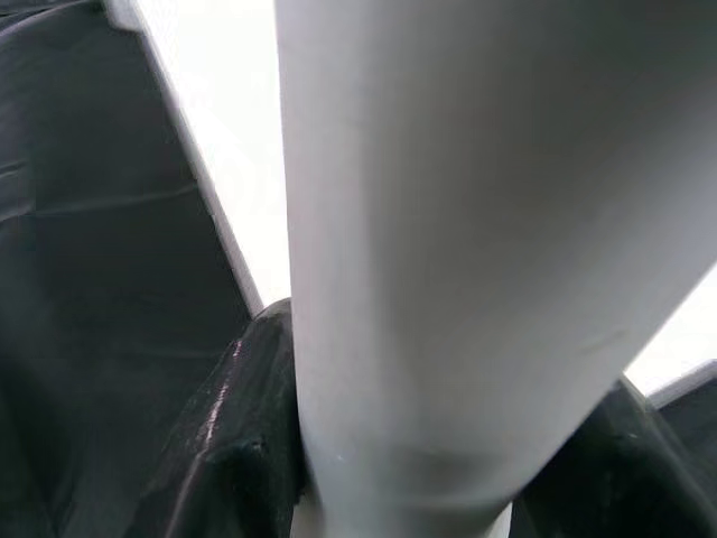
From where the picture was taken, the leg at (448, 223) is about 5 centimetres away.
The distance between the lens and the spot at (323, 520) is 7 centimetres.
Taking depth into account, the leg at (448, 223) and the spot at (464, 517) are 4 centimetres apart.
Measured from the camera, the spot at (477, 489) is 6 centimetres away.
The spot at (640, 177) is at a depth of 5 centimetres.
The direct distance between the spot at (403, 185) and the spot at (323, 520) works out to 5 centimetres.
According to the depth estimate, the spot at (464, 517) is 6 centimetres from the camera.
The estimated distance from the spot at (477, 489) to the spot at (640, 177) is 4 centimetres.
